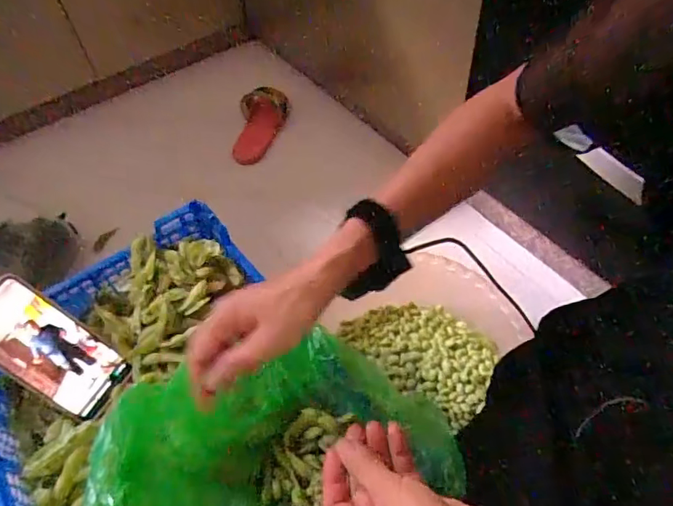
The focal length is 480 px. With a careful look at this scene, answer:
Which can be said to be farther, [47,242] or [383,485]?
[47,242]

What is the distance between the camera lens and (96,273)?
0.544 metres

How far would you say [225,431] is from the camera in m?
0.460

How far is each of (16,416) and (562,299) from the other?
0.733m

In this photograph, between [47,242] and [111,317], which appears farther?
[47,242]

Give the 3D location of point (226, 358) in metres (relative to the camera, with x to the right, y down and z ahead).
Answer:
(-0.083, 0.079, 0.366)

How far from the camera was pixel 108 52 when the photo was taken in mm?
823

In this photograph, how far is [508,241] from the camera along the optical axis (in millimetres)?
863

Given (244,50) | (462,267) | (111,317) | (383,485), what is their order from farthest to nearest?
1. (244,50)
2. (462,267)
3. (111,317)
4. (383,485)

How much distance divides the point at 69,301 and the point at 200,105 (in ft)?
1.906

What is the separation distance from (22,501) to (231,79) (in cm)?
78.5

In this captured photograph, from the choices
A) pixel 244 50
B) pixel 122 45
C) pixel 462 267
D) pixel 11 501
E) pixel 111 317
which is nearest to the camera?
pixel 11 501

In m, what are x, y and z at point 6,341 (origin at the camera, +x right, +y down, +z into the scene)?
(-0.329, 0.088, 0.478)

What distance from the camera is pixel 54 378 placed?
49.6 centimetres

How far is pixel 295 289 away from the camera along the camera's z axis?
356 millimetres

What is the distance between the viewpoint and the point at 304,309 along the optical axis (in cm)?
36.4

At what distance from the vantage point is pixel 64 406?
1.634 feet

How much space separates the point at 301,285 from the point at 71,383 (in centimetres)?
31.0

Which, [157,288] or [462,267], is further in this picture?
[462,267]

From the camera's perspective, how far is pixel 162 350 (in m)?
0.506

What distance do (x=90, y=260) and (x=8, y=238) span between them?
13.6cm

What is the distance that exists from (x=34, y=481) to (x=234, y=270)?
263 mm

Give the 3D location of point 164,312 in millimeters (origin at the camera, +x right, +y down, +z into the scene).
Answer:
(-180, 62, 503)
